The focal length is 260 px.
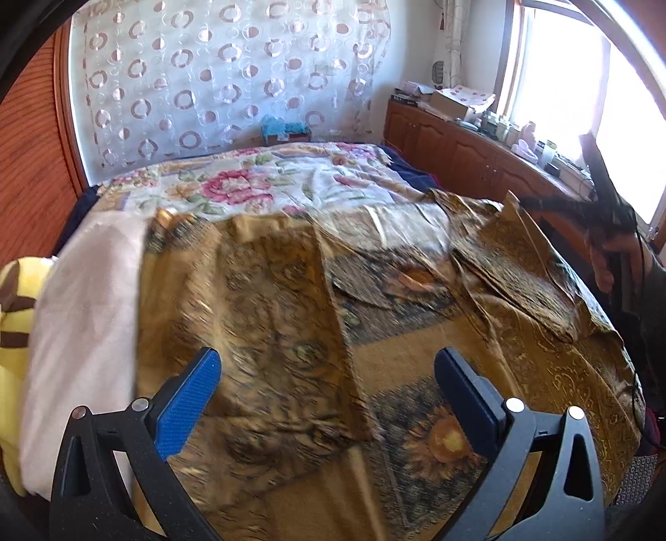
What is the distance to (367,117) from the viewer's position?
164.5cm

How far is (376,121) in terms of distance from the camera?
1.705 meters

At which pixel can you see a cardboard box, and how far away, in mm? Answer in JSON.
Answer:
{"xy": [454, 102], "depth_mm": 1180}

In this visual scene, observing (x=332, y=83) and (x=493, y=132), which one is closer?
(x=493, y=132)

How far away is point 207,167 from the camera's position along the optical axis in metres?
0.860

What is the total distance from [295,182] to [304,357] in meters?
0.769

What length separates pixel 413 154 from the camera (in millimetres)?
1597

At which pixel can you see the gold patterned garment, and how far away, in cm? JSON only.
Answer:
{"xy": [291, 300], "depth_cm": 18.5}

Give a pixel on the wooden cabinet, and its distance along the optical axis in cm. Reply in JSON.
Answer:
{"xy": [458, 146], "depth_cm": 122.7}

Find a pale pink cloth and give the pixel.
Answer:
[83,316]

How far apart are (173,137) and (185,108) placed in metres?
0.208

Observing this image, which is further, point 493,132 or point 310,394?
point 493,132

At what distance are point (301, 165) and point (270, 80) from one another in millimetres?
950

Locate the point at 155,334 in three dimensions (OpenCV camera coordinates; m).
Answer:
(-0.107, 0.034, 0.133)

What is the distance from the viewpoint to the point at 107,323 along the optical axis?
123mm

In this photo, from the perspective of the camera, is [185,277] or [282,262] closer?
[185,277]

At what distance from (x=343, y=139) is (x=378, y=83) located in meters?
0.542

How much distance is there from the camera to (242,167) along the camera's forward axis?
0.873m

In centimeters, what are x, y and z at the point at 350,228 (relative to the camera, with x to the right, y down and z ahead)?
(2.5, -5.2, 25.4)

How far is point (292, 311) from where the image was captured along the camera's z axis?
180 millimetres

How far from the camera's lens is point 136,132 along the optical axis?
43.61 inches

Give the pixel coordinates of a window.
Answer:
[583,92]
